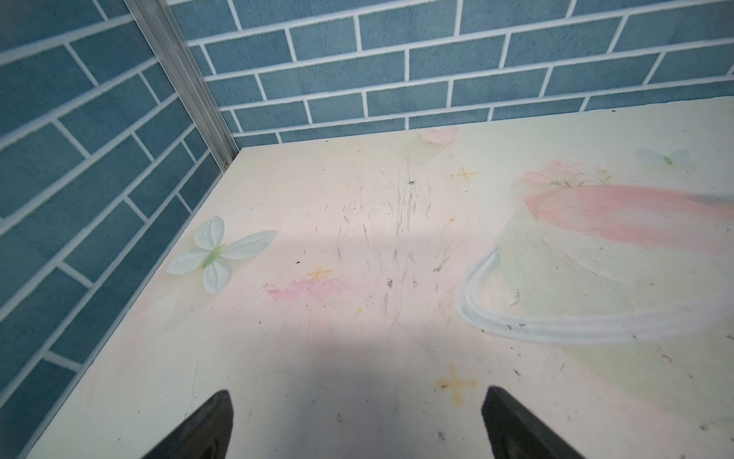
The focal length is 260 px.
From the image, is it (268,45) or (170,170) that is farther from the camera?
(170,170)

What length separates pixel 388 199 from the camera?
11.46 inches

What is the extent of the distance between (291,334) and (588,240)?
25.9cm

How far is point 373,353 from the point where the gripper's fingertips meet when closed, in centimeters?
9.5

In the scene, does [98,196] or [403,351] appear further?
[98,196]

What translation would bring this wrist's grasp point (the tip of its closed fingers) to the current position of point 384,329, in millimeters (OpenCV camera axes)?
(21, 5, 102)

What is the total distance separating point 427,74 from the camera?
1.168 feet

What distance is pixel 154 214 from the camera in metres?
0.353

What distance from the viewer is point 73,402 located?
0.197m

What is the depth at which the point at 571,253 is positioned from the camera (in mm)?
214

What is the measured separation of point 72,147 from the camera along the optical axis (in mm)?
268

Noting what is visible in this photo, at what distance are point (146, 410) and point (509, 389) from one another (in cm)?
25.0

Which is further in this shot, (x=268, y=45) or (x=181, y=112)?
(x=181, y=112)

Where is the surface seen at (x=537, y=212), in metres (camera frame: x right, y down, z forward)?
(0.174, -0.035, 0.247)

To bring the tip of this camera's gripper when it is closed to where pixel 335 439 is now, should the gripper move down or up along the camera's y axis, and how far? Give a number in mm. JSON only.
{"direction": "down", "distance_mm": 56}

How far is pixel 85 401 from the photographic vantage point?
197 mm

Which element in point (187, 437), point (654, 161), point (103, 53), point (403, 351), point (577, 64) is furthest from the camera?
point (577, 64)

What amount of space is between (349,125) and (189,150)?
257 mm

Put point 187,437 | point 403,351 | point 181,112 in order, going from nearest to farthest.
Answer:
1. point 187,437
2. point 403,351
3. point 181,112

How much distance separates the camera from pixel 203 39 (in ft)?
1.146

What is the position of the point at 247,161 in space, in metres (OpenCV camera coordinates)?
(-0.170, -0.129, 0.397)

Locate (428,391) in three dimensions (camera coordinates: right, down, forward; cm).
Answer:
(4.6, 8.4, 16.5)

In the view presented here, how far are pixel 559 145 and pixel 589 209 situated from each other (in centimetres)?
10.7

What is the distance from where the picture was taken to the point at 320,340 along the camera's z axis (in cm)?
19.8

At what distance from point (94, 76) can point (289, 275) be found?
12.33 inches

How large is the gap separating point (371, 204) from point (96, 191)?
0.306m

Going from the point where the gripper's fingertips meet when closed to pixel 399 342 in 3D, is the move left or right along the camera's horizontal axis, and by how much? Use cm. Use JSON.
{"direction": "right", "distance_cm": 3.2}
